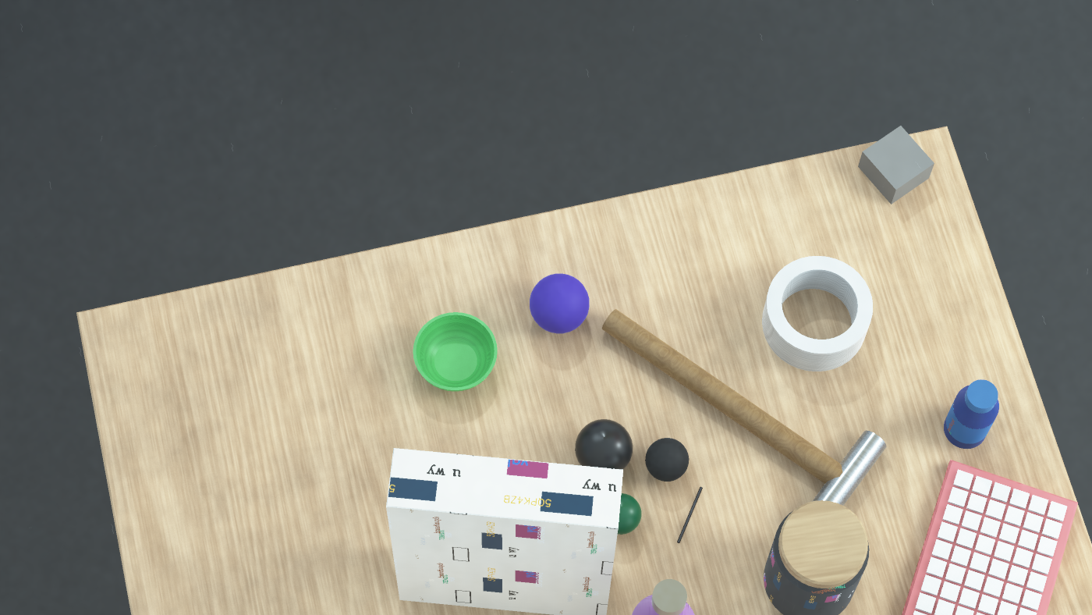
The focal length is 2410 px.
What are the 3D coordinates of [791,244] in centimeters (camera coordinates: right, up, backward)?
(25.2, 6.5, -247.6)

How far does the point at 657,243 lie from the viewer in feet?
8.116

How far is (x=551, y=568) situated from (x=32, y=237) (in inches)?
58.55

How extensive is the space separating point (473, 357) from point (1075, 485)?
1.209 metres

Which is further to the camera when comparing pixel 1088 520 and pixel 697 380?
pixel 1088 520

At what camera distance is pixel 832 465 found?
2.355m

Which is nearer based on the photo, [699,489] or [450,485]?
[450,485]

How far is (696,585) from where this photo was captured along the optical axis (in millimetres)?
2331

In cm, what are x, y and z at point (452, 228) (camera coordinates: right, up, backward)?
(-13.3, 11.3, -344.2)

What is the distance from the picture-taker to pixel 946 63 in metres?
3.560

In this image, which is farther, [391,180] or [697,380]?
[391,180]

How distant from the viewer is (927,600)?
2311 mm

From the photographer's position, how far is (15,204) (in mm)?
3447

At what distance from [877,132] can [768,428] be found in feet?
4.043

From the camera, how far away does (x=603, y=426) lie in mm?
2337

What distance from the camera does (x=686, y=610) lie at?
215.0cm

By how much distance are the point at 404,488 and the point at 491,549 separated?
121mm

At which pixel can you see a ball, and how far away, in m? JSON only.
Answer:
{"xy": [667, 460], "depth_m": 2.337}
